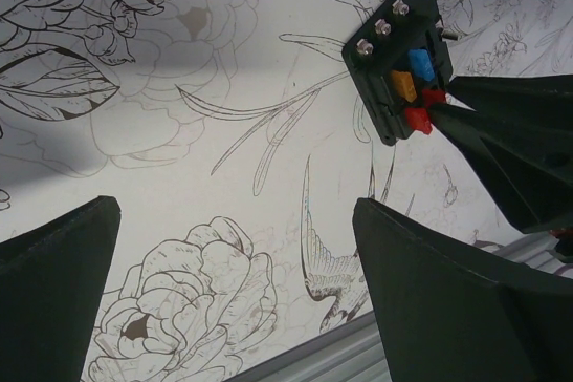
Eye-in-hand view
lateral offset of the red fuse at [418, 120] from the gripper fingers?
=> Right 0.107 m.
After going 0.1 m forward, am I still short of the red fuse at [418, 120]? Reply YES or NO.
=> NO.
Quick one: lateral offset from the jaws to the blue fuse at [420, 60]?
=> Right 0.102 m.
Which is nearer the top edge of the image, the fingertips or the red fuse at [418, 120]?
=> The red fuse at [418, 120].
